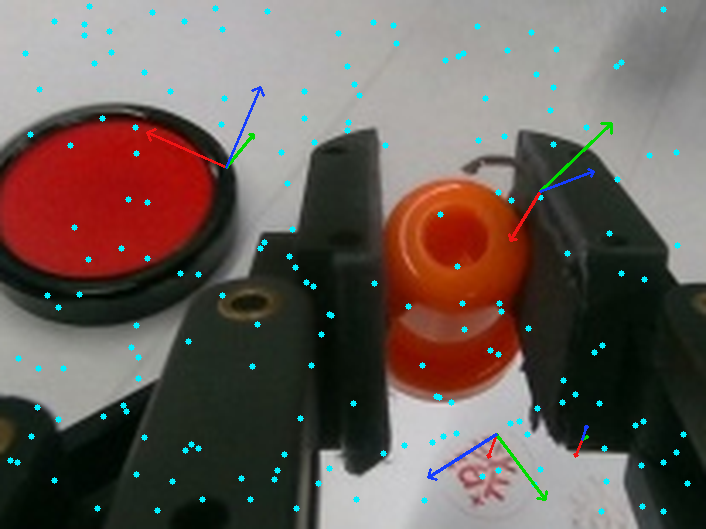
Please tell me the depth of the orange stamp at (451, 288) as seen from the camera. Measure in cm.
Approx. 10 centimeters
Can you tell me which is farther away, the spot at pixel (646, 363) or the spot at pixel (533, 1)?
The spot at pixel (533, 1)
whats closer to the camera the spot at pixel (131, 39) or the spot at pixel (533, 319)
The spot at pixel (533, 319)
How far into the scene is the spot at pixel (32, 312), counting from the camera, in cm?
Approx. 19 centimeters
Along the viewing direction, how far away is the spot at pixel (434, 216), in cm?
Approx. 10 centimeters
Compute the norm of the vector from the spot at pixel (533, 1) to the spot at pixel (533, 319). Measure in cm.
Approx. 23 centimeters
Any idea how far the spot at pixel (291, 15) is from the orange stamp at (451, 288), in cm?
Approx. 20 centimeters
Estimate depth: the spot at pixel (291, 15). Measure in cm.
Approx. 27 centimeters
